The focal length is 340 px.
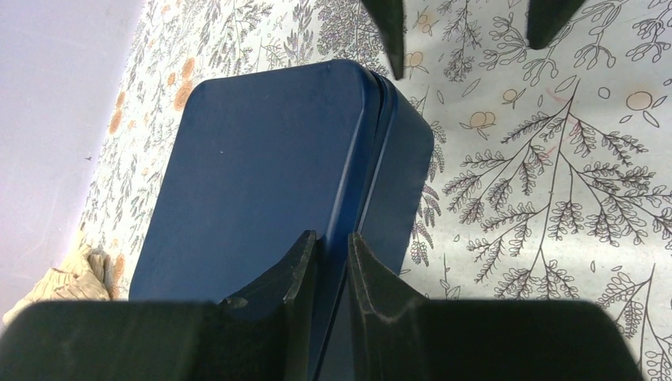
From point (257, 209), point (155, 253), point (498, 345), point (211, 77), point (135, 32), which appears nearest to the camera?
point (498, 345)

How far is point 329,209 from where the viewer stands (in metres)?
0.150

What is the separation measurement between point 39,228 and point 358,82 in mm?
585

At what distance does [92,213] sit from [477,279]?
21.28 inches

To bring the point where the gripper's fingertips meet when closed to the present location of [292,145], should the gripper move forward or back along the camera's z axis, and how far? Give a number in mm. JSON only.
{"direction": "forward", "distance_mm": 27}

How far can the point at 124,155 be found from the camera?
0.479m

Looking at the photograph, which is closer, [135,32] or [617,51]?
[617,51]

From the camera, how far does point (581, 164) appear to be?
6.25 inches

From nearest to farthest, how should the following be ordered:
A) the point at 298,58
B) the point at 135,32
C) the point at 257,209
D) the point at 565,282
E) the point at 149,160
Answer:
the point at 565,282
the point at 257,209
the point at 298,58
the point at 149,160
the point at 135,32

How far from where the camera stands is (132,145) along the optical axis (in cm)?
47.0

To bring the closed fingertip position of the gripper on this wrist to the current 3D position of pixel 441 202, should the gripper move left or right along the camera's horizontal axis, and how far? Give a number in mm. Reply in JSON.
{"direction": "right", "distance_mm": 62}

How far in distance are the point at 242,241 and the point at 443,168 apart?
122 mm

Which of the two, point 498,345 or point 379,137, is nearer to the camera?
point 498,345

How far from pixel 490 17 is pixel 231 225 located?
0.199 m

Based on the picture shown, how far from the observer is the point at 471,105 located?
198 millimetres

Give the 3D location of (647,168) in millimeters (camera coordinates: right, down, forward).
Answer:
(133, -11, 145)

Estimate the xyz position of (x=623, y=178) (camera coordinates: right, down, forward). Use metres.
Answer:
(0.126, -0.007, 0.148)

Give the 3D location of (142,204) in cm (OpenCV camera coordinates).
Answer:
(-23.8, 1.2, 41.1)

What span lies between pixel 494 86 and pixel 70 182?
24.31 inches

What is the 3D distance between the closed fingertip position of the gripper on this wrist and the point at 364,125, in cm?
5.1

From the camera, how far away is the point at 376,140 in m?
0.155

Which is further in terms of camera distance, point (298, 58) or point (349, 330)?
point (298, 58)

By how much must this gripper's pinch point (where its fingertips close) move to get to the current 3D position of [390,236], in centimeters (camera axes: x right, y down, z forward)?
(3.0, 0.3, 3.0)

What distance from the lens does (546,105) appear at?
17.4 centimetres

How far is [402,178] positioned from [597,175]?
8.8cm

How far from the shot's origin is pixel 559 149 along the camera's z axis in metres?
0.166

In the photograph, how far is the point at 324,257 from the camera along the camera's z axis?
144 millimetres
